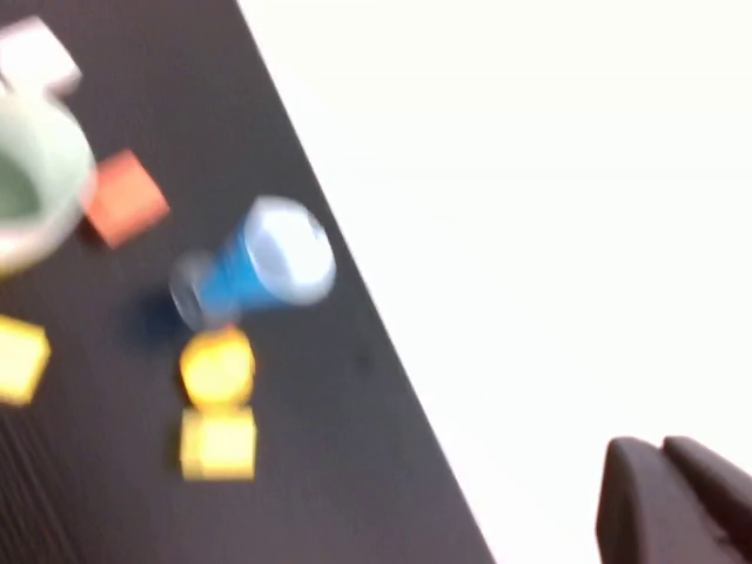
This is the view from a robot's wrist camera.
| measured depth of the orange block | 51.5 cm. |
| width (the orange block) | 5.5 cm. |
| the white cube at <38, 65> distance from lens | 49.9 cm. |
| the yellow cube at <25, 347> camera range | 45.1 cm. |
